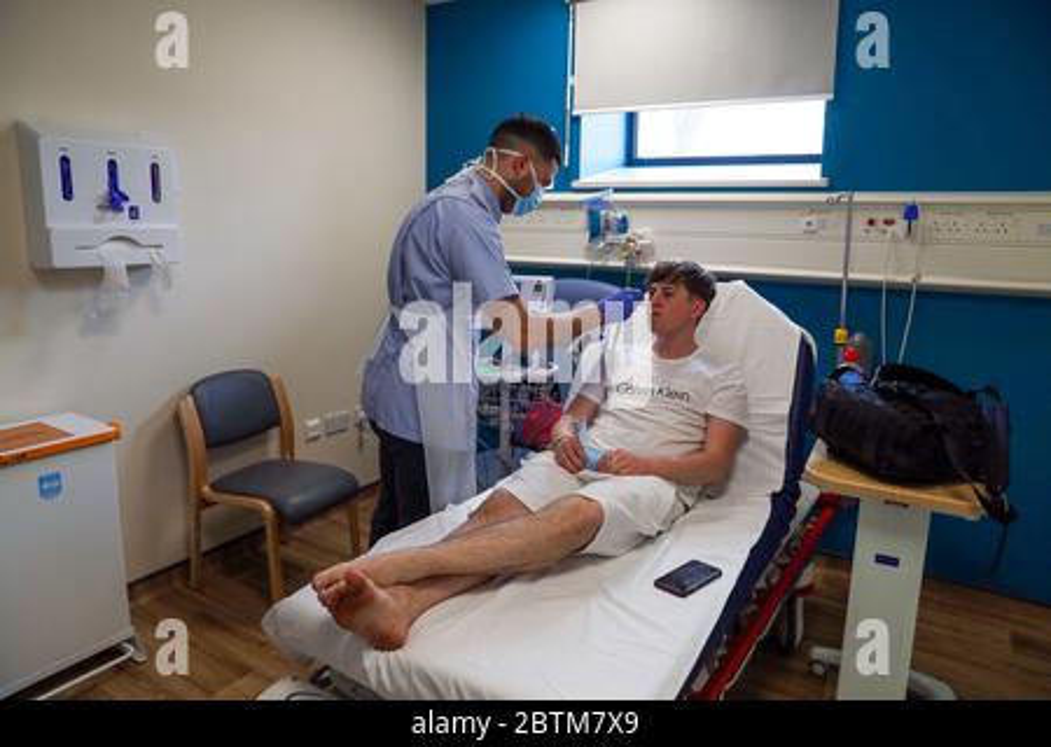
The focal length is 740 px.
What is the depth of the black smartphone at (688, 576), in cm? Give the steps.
Edge pixels: (654, 585), (722, 571)
Physical size across the view: about 15.1 cm
Size in the image = sqrt((722 - 654)^2 + (585 - 571)^2) = 69 px
Distance = focal length * physical size / size in the image = 740 * 15.1 / 69 = 161.9 cm
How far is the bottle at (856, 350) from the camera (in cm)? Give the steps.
Edge pixels: (859, 331), (860, 373)
Physical size across the view: about 14.1 cm
Size in the image = sqrt((860 - 859)^2 + (373 - 331)^2) = 42 px
Distance = focal length * physical size / size in the image = 740 * 14.1 / 42 = 248.4 cm
